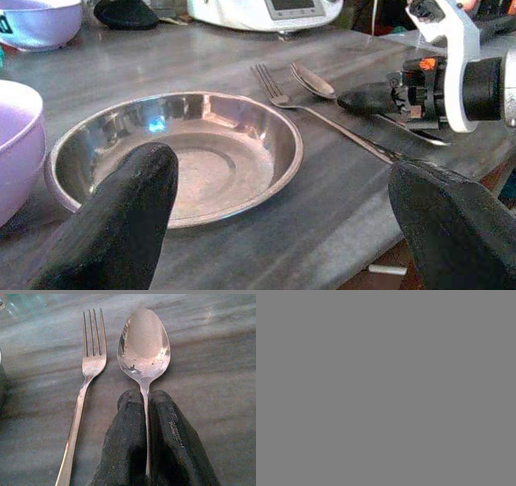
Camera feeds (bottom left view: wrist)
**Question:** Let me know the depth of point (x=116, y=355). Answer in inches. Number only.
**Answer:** 5.6

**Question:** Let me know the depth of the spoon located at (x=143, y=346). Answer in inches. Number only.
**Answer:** 5.1

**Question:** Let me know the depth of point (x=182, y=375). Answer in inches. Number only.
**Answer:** 4.5

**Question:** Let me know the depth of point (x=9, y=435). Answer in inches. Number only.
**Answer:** 4.6

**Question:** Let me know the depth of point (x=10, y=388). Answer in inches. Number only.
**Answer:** 5.8

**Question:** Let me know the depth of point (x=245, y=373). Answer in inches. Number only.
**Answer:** 4.2

